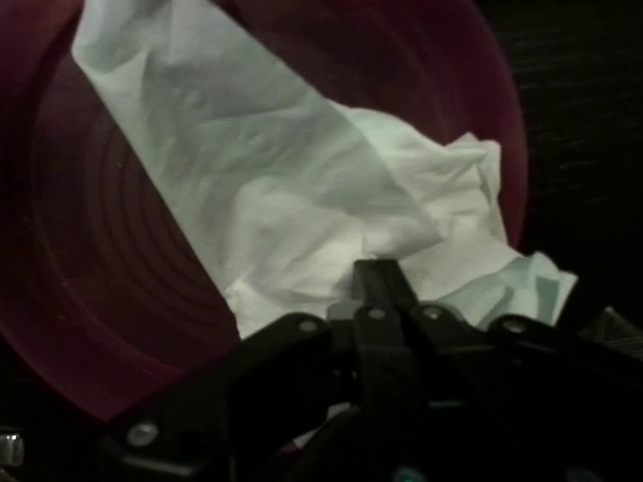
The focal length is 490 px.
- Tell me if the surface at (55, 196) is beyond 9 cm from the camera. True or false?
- true
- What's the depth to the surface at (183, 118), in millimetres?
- Somewhere near 156 mm.
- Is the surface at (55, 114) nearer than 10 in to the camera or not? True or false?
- true
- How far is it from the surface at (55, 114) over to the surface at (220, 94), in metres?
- They're about 0.058 m apart.
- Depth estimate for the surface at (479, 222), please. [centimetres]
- 16.7 cm from the camera.
